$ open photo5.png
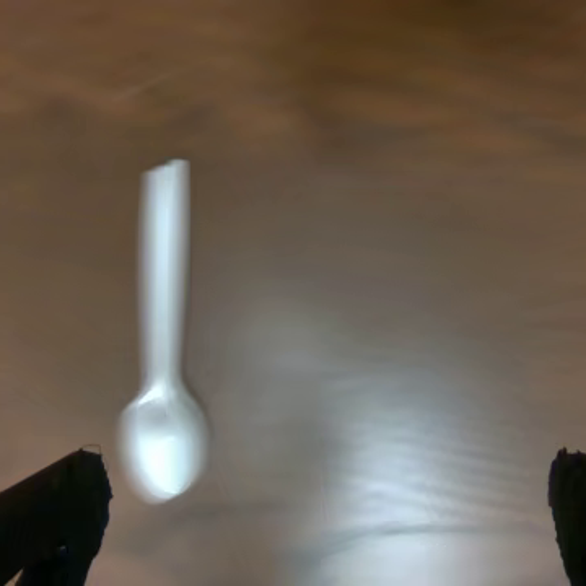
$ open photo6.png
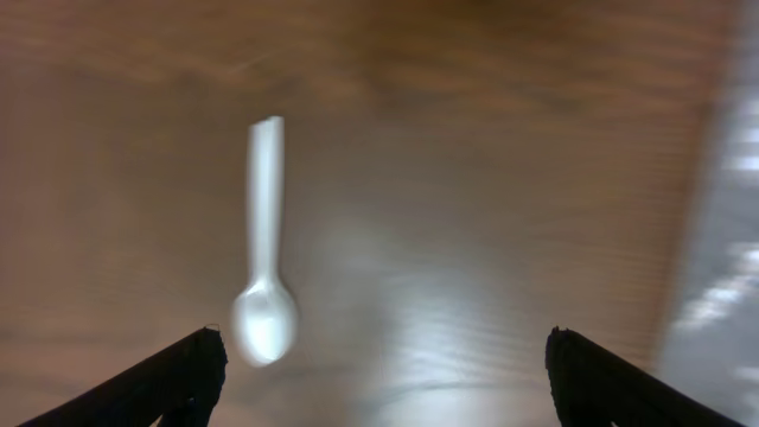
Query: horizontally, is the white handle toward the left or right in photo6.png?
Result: left
